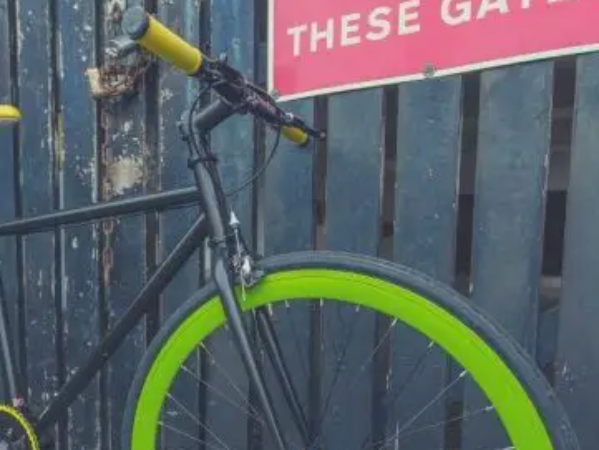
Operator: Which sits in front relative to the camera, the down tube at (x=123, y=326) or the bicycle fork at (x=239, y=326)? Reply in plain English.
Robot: Measured from the camera, the closer of the down tube at (x=123, y=326) and the bicycle fork at (x=239, y=326) is the bicycle fork.
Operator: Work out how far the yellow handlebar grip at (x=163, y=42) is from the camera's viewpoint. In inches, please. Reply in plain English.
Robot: The yellow handlebar grip at (x=163, y=42) sits 39.0 in from the camera.
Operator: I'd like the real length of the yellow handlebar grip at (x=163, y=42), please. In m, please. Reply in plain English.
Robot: The physical length of the yellow handlebar grip at (x=163, y=42) comes to roughly 0.117 m.
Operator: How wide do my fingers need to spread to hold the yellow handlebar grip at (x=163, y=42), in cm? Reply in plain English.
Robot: The real-world width of the yellow handlebar grip at (x=163, y=42) is close to 3.7 cm.
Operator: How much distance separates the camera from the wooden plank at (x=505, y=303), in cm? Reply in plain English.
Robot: The wooden plank at (x=505, y=303) is at a depth of 126.4 cm.
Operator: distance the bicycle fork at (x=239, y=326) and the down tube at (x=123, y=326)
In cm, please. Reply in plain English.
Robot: Measured in 3D, the distance from the bicycle fork at (x=239, y=326) to the down tube at (x=123, y=326) is 29.1 cm.
